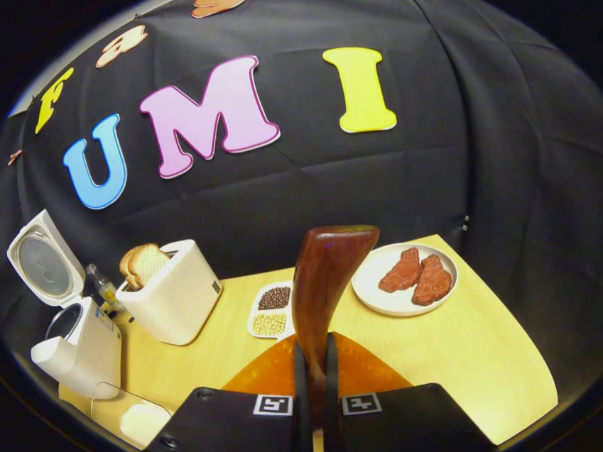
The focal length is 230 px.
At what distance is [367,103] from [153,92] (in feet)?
1.92

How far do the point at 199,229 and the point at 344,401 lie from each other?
62.8 centimetres

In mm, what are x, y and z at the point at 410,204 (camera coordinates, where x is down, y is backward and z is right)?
(-72, -602, 313)

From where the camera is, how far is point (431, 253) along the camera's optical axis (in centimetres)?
38.8

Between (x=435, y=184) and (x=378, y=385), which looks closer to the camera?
(x=378, y=385)

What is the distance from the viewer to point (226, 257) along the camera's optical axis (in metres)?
0.65

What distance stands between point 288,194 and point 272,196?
1.67 inches

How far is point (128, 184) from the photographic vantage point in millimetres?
526

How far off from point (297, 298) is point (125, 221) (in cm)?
75.4

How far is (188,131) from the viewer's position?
483 millimetres

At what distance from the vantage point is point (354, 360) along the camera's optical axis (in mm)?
98

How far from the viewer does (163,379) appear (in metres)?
0.26

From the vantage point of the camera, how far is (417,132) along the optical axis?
50.9 cm

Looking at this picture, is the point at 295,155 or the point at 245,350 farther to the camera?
the point at 295,155

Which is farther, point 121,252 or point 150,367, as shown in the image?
point 121,252

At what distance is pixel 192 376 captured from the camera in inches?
10.75

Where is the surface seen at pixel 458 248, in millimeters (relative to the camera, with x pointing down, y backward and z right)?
(91, -690, 578)

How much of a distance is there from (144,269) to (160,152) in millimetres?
368

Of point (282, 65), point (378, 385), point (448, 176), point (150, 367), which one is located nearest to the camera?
point (378, 385)

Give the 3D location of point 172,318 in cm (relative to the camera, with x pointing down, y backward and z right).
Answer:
(18.7, -33.3, -23.9)

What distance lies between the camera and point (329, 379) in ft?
0.27

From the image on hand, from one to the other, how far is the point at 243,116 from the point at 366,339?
1.897 ft

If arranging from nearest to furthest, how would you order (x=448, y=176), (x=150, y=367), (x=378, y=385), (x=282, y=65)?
(x=378, y=385) < (x=150, y=367) < (x=282, y=65) < (x=448, y=176)
